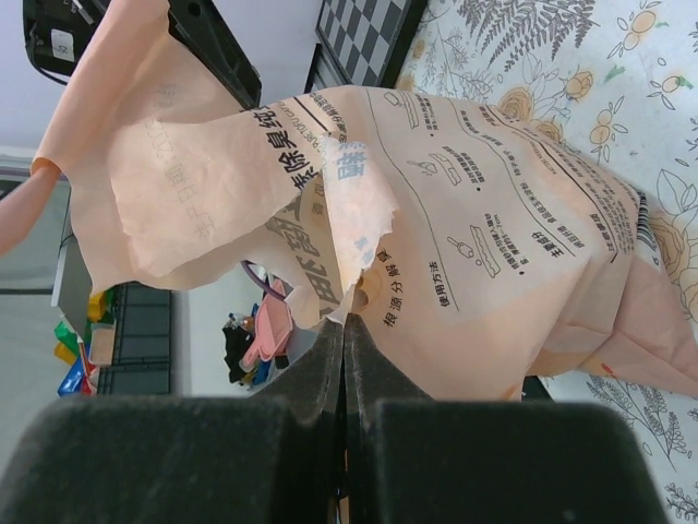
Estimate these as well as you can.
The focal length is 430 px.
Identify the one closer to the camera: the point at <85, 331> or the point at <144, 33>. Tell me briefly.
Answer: The point at <144, 33>, it seems.
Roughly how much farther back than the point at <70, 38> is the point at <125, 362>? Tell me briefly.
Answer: 198.8 centimetres.
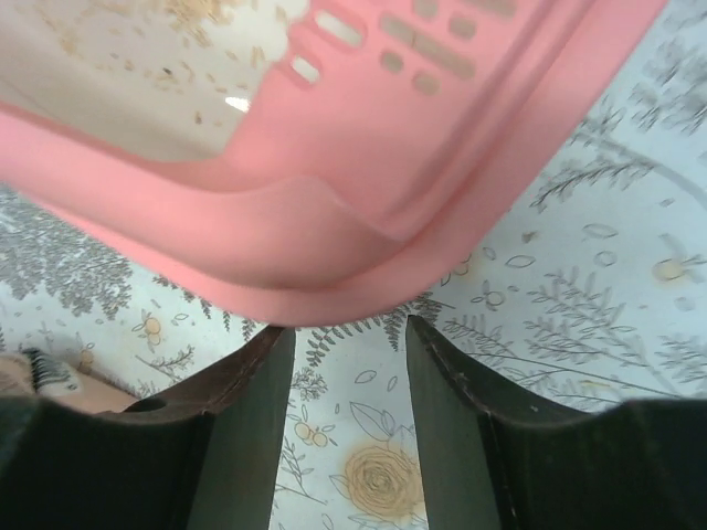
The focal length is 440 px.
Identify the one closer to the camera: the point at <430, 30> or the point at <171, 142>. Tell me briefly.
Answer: The point at <430, 30>, it seems.
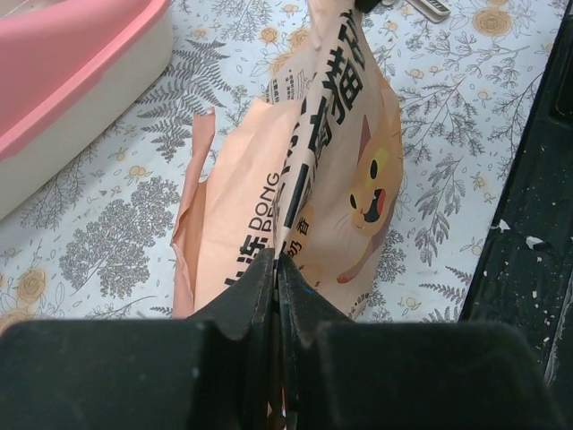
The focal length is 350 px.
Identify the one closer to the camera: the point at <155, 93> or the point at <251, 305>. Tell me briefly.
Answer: The point at <251, 305>, it seems.
